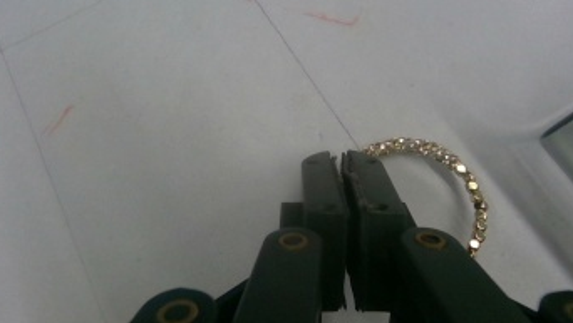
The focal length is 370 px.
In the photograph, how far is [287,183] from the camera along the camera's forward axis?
0.376 ft

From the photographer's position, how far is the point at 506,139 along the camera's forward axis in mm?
111

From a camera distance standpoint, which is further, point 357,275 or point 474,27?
point 474,27

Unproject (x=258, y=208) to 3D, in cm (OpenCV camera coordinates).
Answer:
(-0.8, 1.4, 11.3)

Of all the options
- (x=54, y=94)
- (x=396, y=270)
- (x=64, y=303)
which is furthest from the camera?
(x=54, y=94)

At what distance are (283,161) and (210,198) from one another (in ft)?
0.09

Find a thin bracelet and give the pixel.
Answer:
(461, 188)

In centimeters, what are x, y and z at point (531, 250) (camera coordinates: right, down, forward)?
(7.1, 2.6, 10.1)

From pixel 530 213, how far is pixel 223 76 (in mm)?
107

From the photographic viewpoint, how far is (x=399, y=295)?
0.232 feet

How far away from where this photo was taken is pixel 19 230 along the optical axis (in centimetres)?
12.0

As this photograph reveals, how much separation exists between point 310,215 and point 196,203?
0.172 feet

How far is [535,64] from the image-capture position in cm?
11.7

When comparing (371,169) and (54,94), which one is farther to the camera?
(54,94)

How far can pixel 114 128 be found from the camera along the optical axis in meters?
0.13

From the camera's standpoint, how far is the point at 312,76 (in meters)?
0.12

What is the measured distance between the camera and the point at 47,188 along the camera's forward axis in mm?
124
